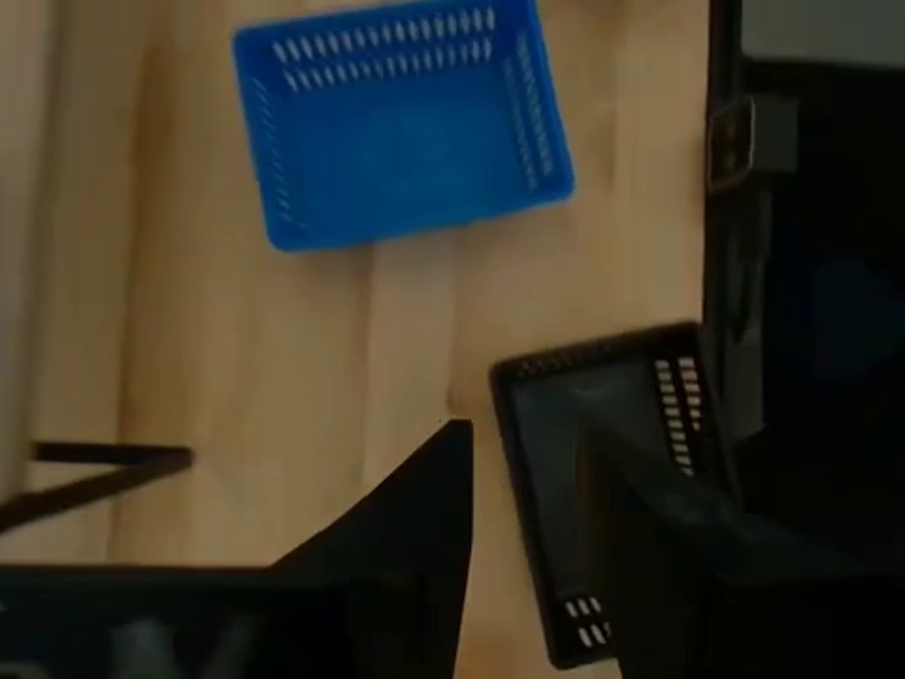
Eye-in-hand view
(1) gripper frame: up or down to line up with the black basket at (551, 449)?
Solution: down
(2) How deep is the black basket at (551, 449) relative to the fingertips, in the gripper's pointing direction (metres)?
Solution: 0.22
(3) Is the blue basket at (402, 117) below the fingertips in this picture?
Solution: no
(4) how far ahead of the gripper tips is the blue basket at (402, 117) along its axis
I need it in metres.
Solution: 0.29
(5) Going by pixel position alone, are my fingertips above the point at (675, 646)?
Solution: yes
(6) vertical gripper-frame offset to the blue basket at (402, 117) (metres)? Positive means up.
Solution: +0.06
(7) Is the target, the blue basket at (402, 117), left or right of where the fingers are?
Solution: left
